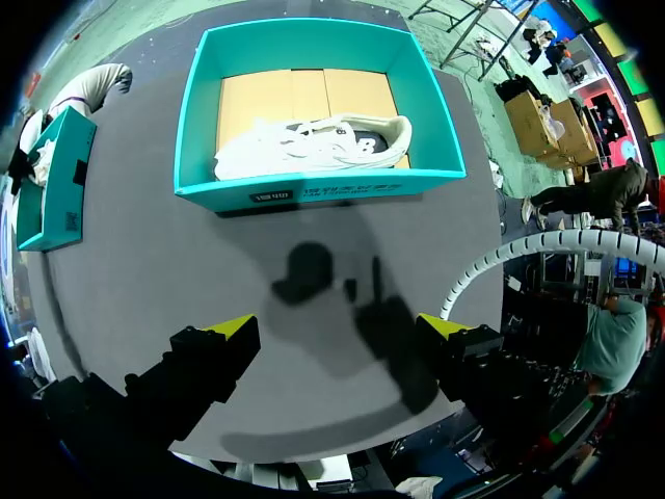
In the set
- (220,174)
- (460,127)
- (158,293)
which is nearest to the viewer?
(220,174)

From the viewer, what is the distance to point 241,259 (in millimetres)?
331

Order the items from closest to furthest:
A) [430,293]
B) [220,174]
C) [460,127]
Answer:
[220,174], [430,293], [460,127]

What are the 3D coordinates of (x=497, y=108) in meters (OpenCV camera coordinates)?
(1.622, -1.323, 1.489)

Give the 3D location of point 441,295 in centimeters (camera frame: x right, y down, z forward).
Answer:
(21.3, 11.6, 40.6)

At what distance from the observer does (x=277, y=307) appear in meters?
0.341

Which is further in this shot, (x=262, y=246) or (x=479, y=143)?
(x=479, y=143)

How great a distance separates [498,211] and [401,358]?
0.427 metres

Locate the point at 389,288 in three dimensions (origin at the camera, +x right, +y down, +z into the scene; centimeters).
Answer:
(9.3, 8.8, 38.2)

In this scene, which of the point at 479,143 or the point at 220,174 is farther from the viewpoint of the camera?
the point at 479,143

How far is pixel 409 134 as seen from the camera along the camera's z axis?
258 mm

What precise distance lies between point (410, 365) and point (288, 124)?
1.630ft

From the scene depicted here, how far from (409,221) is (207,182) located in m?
0.350

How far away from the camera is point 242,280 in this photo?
33.1cm

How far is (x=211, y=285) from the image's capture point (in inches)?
12.54

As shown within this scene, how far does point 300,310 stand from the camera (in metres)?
0.349

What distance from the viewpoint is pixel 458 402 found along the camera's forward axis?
42.1cm

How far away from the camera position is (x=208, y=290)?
317 mm

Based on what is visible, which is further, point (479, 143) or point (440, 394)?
point (479, 143)

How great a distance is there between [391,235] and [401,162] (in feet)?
0.459

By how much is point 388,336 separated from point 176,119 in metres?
0.599

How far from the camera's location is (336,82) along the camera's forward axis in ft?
1.186

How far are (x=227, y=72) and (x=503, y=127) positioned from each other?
91.24 inches
